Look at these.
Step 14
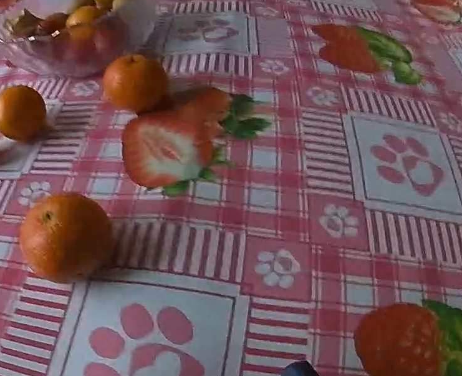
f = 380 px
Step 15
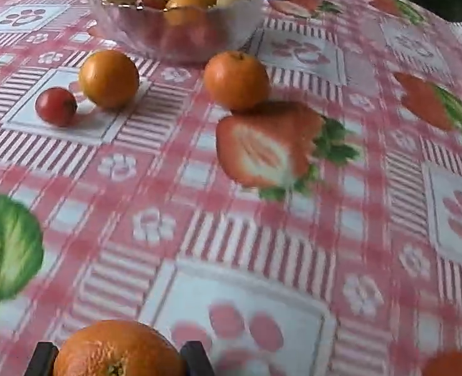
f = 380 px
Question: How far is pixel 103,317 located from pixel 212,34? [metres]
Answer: 0.192 m

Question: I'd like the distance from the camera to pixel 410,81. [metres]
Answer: 0.305 m

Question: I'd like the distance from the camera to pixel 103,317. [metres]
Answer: 0.133 m

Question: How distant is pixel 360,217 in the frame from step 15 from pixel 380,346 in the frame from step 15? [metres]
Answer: 0.066 m

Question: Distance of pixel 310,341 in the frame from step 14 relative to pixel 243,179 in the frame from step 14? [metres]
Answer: 0.086 m

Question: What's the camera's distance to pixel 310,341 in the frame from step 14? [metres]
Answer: 0.144 m

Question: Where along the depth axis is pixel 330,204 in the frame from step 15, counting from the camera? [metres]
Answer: 0.190 m

